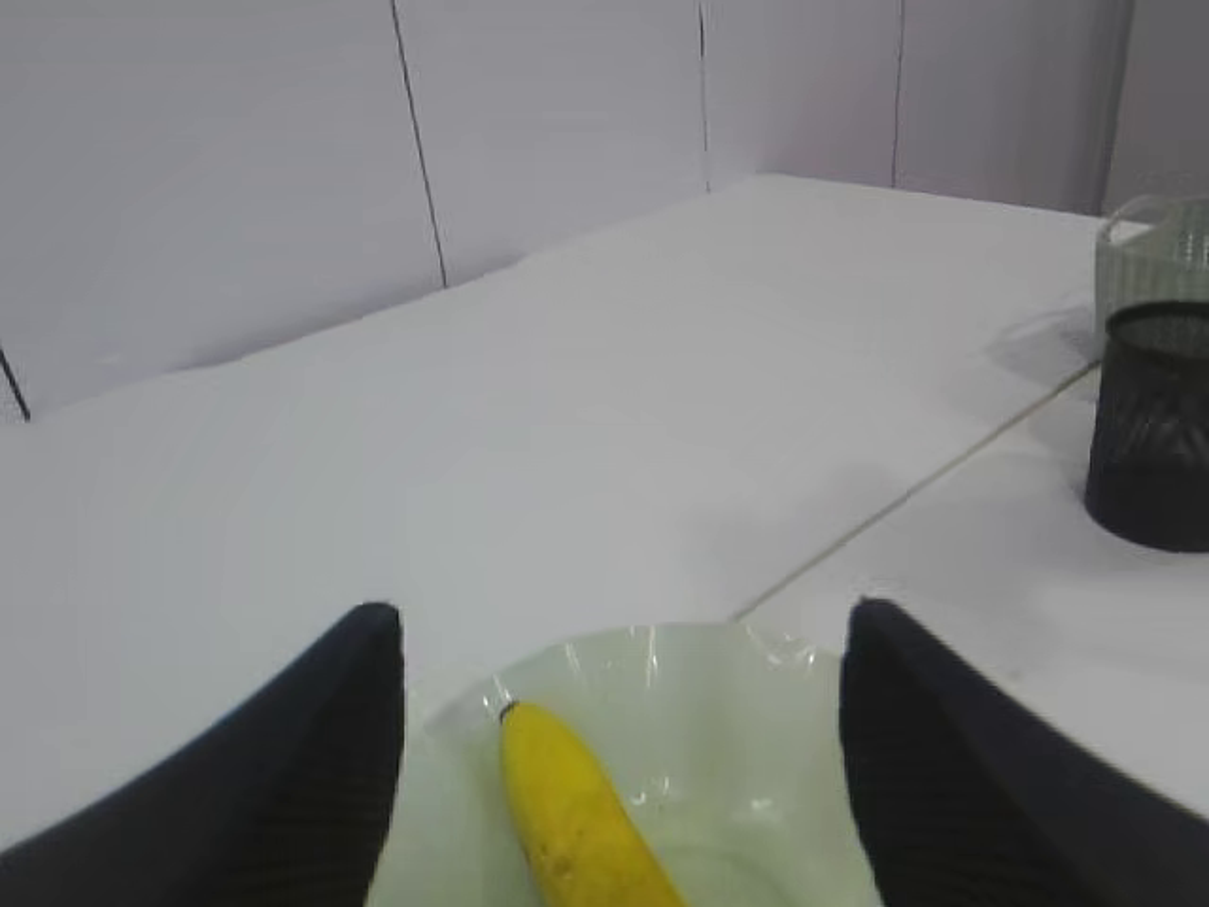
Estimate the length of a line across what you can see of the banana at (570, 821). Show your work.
Real size ≈ 3.6 cm
Opposite edges: (523, 850), (617, 794)
Apparent size = √((617 - 523)² + (850 - 794)²) = 109 px
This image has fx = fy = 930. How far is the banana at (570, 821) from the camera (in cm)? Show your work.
Depth = focal length × real size / apparent size = 930 × 3.6 / 109 = 30.7 cm
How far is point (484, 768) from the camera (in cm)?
34.7
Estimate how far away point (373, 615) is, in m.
0.11
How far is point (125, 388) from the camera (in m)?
0.82
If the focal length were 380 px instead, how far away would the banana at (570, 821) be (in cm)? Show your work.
Depth = focal length × real size / apparent size = 380 × 3.6 / 109 = 12.6 cm
